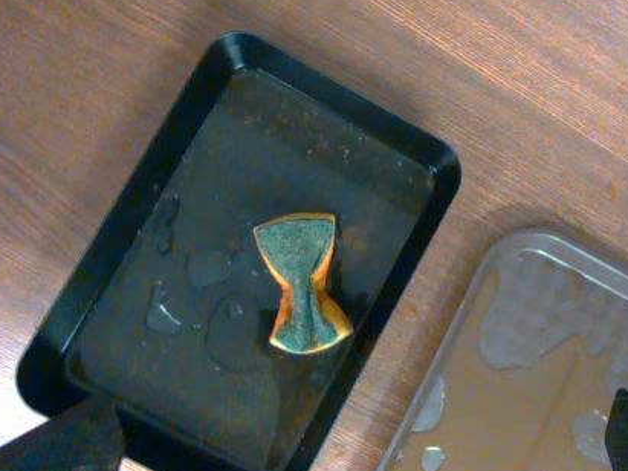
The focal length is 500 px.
> Determine whether the spot at <523, 309> is positioned at a distance of less than 0.78 m from the camera.
Yes
> Tell me how far into the scene the spot at <60, 48> sits, measured from the camera. Answer in metres. No need to be exact. Digits only.
0.38
> At what distance from the camera does the spot at <269, 16> appear? Answer in metres. No need to be exact. Digits only.
0.38
> What distance is the spot at <434, 63> from the camera at? Answer in metres. No need to be exact. Digits only.
0.37
> What's the depth to the spot at <315, 193>? Answer in metres. No need to be exact. Digits only.
0.36
> Estimate the distance between the camera and the spot at <34, 257>. Answer in metres. No need to be exact. Digits only.
0.36
